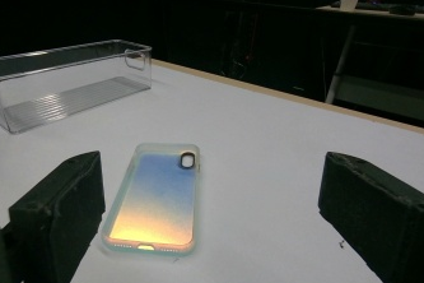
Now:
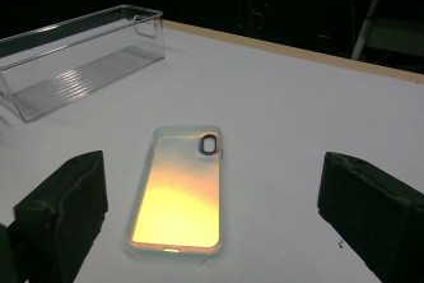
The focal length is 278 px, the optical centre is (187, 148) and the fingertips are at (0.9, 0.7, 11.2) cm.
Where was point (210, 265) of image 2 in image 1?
[182, 263]
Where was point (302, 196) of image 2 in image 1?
[273, 206]
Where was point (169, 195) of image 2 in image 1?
[148, 201]
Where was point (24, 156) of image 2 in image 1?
[8, 162]
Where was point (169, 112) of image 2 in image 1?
[152, 133]
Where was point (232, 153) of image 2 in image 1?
[208, 168]
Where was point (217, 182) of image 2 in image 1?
[193, 191]
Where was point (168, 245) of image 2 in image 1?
[143, 241]
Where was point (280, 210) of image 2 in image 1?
[252, 217]
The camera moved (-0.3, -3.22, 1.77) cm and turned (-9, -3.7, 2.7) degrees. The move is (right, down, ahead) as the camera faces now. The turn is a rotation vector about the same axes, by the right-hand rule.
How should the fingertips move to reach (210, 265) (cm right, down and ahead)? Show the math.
Match in image 1: (182, 263)
Lens distortion: small
Corrected for the turn = (182, 263) rotated by (9, 3.7, -2.7) degrees = (204, 214)
Shift in y = 214 - 265 = -51 px
Pixels from centre = 214 - 148 = 66 px
Depth = (focal length * move down - pixels from centre * move ahead) / shift = (278 * (-3.22) - 66 * 1.77) / (-51) = (-895.16 - 116.82) / (-51) = -1011.98 / (-51) = 19.8 cm
Right of the camera = (x - centre x) * depth / focal length = (210 - 187) * 19.8 / 278 = 1.6 cm
Down from the camera = (y - centre y) * depth / focal length = (265 - 148) * 19.8 / 278 = 8.3 cm
Offset = (right, down, depth) - fingertips = (1.6, 8.3, 19.8) - (0.9, 0.7, 11.2) = (0.7, 7.6, 8.6) cm
Between the fingers? no
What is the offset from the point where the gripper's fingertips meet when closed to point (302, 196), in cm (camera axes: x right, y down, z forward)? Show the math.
Match in image 1: (273, 206)
Lens distortion: small
Corrected for the turn = (273, 206) rotated by (9, 3.7, -2.7) degrees = (293, 158)
Shift in y = 158 - 196 = -38 px
Pixels from centre = 158 - 148 = 10 px
Depth = (focal length * move down - pixels from centre * move ahead) / shift = (278 * (-3.22) - 10 * 1.77) / (-38) = (-895.16 - 17.7) / (-38) = -912.86 / (-38) = 24.0 cm
Right of the camera = (x - centre x) * depth / focal length = (302 - 187) * 24.0 / 278 = 9.9 cm
Down from the camera = (y - centre y) * depth / focal length = (196 - 148) * 24.0 / 278 = 4.1 cm
Offset = (right, down, depth) - fingertips = (9.9, 4.1, 24.0) - (0.9, 0.7, 11.2) = (9.0, 3.4, 12.8) cm
Between the fingers? no
